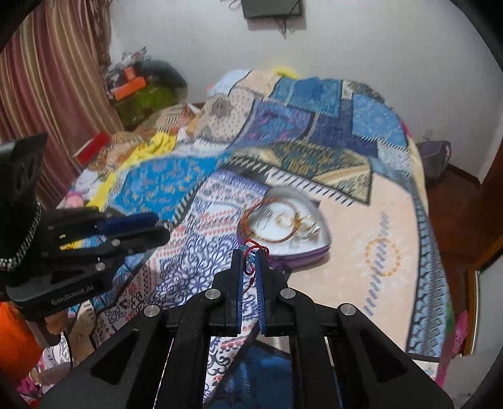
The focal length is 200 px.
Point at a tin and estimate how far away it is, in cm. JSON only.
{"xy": [310, 249], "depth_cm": 18.1}
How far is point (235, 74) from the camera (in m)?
0.67
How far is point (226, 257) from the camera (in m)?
0.22
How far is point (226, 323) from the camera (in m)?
0.07
